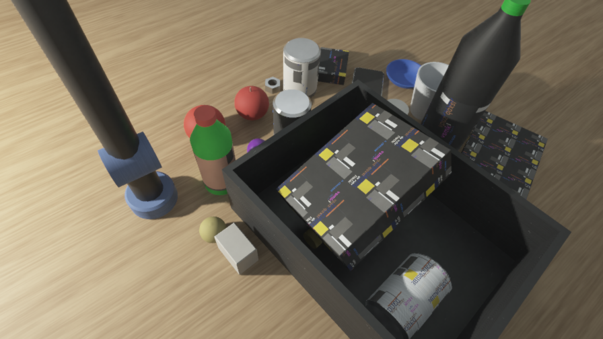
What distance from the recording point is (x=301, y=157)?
67.1 centimetres

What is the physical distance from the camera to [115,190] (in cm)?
63.8

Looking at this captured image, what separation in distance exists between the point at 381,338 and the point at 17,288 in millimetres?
530

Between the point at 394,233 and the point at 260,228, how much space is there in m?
0.229

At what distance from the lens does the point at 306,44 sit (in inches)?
28.32

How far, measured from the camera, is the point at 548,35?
0.960 meters

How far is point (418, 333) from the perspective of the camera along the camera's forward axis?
1.728ft

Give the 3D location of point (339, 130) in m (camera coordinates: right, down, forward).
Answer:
(0.076, -0.077, 0.718)

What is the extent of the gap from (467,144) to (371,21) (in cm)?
45.4

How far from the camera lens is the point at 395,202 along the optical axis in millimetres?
469

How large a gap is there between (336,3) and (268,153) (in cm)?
62.4

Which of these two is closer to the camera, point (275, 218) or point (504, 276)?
point (275, 218)

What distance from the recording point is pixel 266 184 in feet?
2.107

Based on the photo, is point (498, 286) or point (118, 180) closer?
point (118, 180)

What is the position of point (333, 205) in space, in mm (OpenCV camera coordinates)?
(44, 50, 497)

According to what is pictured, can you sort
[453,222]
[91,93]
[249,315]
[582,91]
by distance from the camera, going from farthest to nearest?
[582,91] → [453,222] → [249,315] → [91,93]

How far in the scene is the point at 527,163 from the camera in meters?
0.683
